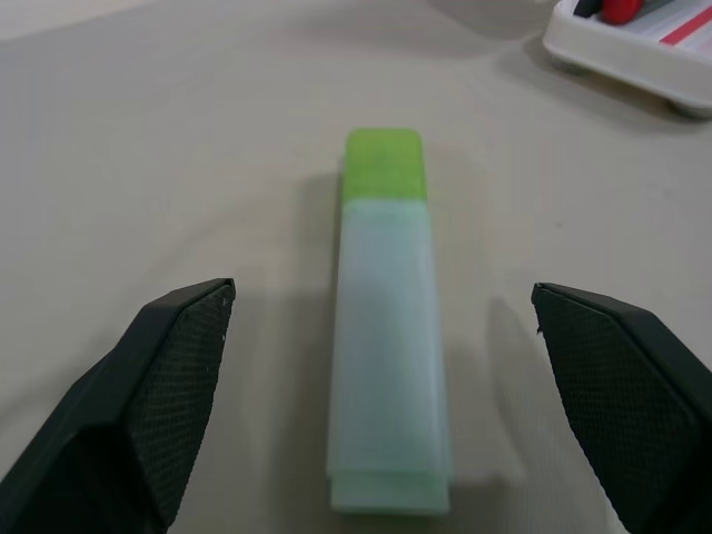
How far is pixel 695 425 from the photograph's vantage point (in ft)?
0.199

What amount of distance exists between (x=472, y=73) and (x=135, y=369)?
19.2 centimetres

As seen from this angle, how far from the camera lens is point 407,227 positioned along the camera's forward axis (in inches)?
4.36

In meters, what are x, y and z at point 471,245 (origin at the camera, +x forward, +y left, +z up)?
(0.130, -0.034, 0.007)

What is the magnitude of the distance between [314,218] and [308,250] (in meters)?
0.013

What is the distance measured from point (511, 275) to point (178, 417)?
0.303ft

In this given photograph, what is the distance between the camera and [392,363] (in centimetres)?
9.1

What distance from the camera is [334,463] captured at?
0.269 ft

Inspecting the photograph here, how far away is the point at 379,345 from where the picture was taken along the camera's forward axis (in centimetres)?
9.3

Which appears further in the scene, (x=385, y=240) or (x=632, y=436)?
(x=385, y=240)

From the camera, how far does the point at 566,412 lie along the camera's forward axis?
0.087 meters

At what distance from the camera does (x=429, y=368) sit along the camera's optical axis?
9.1 centimetres

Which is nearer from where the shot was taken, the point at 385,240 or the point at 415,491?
the point at 415,491

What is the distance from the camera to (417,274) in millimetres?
103

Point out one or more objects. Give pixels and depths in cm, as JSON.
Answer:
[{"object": "case", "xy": [634, 50], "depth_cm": 16.7}, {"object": "highlighter", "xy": [388, 346], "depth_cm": 9.3}]

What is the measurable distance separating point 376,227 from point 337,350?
0.034 m

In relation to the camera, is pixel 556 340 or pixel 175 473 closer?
pixel 175 473

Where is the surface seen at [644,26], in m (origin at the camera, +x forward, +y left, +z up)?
(0.194, -0.131, 0.110)
